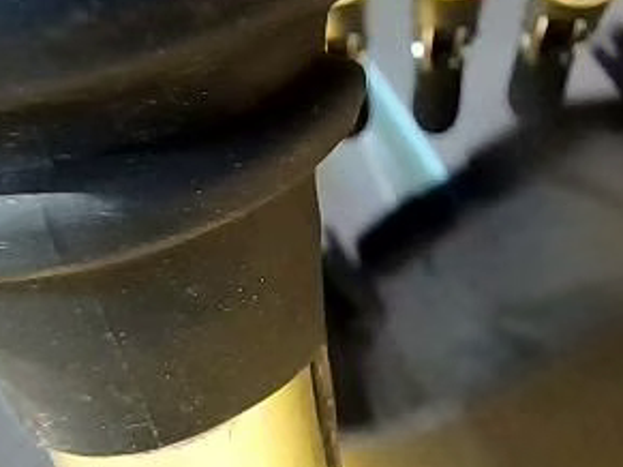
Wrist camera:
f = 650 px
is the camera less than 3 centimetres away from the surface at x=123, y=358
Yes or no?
No.
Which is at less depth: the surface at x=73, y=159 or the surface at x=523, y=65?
The surface at x=73, y=159.
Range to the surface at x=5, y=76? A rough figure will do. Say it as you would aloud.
Five centimetres.
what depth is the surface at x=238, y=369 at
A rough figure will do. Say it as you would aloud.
Six centimetres.
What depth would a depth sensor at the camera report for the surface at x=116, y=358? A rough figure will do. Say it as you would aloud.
Six centimetres.
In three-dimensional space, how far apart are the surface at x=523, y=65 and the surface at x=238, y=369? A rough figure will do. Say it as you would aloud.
Thirteen centimetres.
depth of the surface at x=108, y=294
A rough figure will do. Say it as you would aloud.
Six centimetres.
